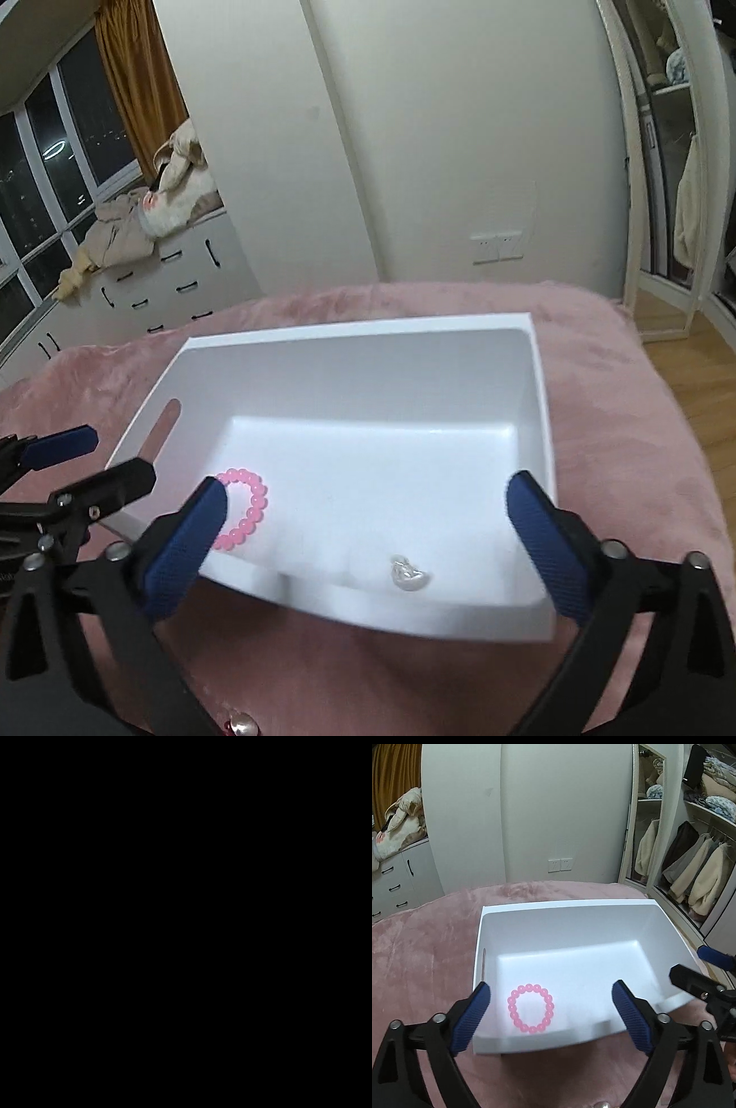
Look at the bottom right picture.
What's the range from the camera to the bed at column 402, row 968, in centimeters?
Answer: approximately 23.4 cm
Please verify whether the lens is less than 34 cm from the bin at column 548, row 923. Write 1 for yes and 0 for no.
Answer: 1
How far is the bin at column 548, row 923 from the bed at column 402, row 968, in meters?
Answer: approximately 0.305 m
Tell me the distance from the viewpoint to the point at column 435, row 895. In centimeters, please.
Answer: approximately 111.9 cm
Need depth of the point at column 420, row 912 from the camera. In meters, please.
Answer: approximately 0.354 m
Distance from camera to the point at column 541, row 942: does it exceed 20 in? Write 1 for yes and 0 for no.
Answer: 0
